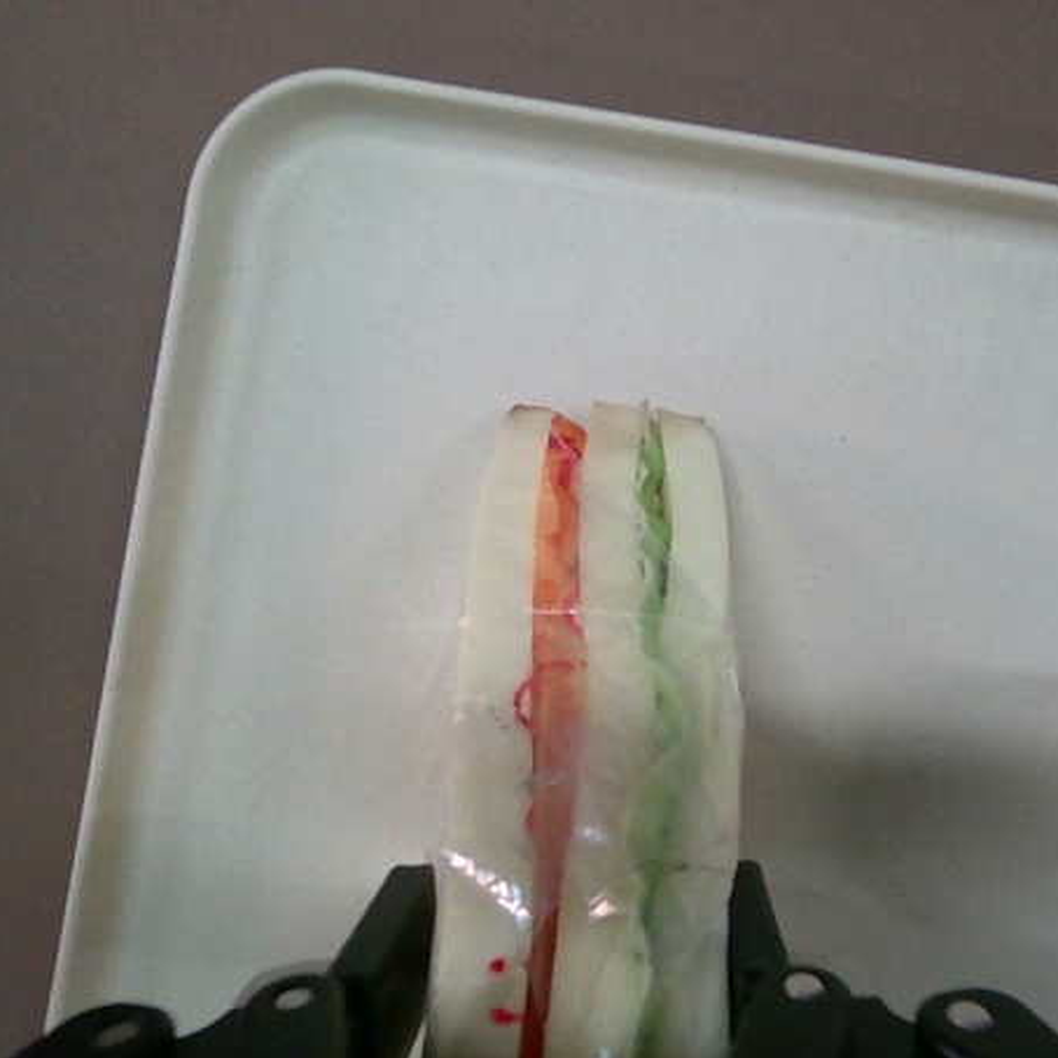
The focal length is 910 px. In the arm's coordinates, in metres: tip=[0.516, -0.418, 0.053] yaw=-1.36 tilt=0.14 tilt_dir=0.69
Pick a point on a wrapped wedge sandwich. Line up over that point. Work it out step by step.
Wrapped wedge sandwich: at (596, 771)
Where the gripper would land: (565, 864)
Gap right in the picture ≈ 0.008 m
Gap up in the picture ≈ 0.024 m
Picture right, in the arm's axes = (cos(yaw), sin(yaw)) = (cos(-1.36), sin(-1.36)) = (0.209, -0.978)
Picture up, in the arm's axes = (-sin(yaw), cos(yaw)) = (0.978, 0.209)
Move = gap right · picture right + gap up · picture up = 0.008 · (0.209, -0.978) + 0.024 · (0.978, 0.209) = (0.025, -0.003) m
Target = tip + move = (0.516, -0.418) + (0.025, -0.003) = (0.541, -0.421) m
Distance to move = √(0.025² + (-0.003)²) = 0.025 m
Lined up before the move (within 0.02 m)? 0.025 ≥ 0.02, so no
